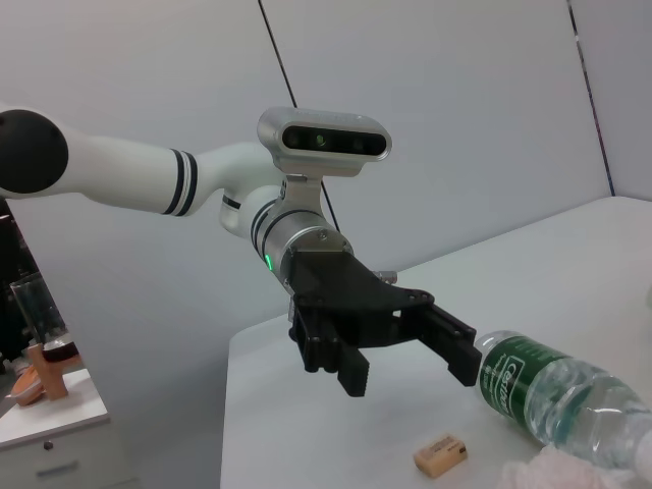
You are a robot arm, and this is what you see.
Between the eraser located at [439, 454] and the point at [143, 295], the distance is 0.558 metres.
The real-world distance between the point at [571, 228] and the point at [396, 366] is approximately 0.371 metres.
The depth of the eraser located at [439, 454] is 0.435 metres.
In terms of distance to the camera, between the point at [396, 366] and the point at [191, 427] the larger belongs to the point at [191, 427].
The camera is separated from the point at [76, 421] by 1.382 metres.
